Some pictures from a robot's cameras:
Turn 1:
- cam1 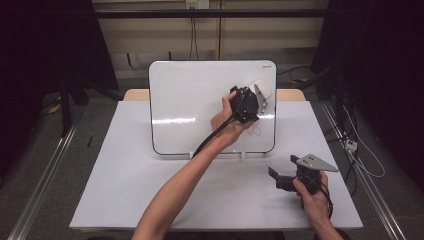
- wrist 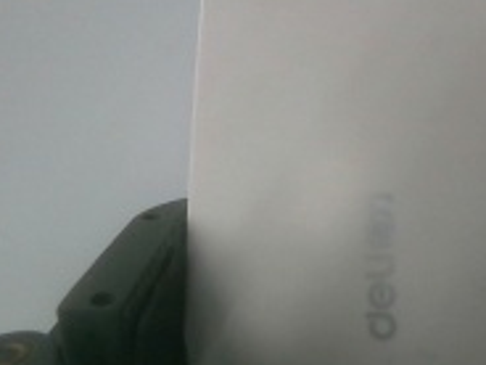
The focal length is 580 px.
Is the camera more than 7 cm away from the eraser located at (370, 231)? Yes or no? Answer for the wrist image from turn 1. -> yes
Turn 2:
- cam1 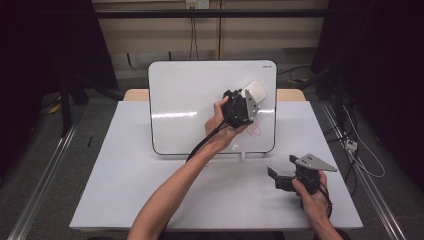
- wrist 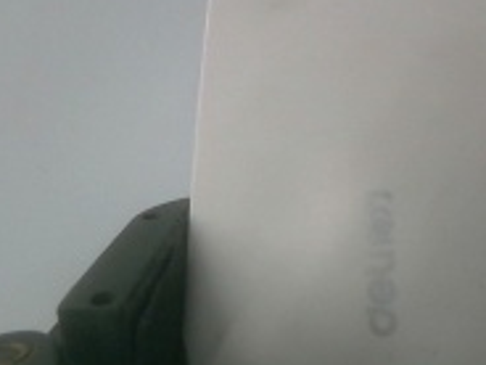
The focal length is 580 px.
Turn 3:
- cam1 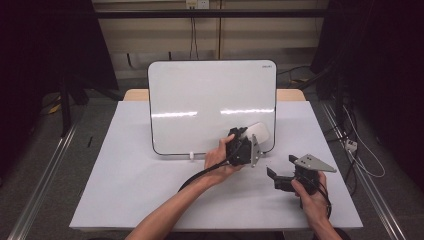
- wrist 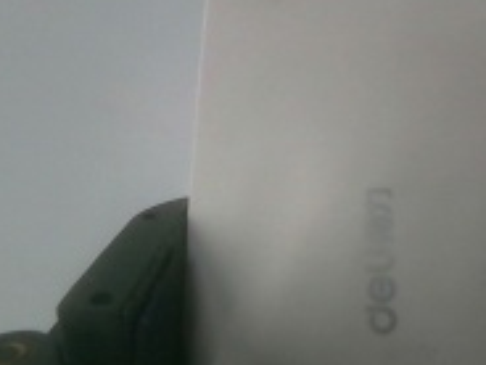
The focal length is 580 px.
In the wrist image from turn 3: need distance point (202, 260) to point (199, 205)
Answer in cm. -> That's roughly 0.9 cm.
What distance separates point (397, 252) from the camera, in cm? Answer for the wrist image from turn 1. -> Point (397, 252) sits about 8.6 cm away.
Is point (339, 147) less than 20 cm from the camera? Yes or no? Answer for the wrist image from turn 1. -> yes
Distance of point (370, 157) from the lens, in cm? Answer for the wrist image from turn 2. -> Somewhere near 9.2 cm.
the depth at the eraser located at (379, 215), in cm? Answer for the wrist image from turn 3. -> Around 8.5 cm.
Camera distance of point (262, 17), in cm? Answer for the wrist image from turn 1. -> Looks like 10.0 cm.
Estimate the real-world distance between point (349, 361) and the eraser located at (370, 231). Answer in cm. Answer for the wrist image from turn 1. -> The distance is about 2.0 cm.
